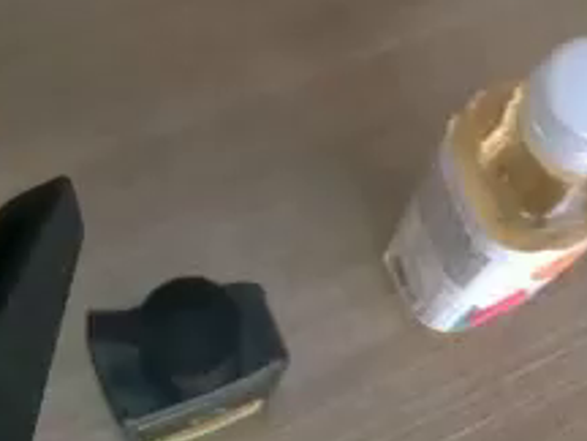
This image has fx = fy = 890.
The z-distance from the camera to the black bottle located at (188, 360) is 0.29 metres.
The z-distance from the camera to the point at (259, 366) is 0.31 metres.
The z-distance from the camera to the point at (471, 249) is 0.32 metres.
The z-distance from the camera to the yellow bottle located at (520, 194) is 0.30 metres.
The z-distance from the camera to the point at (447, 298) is 0.38 metres.
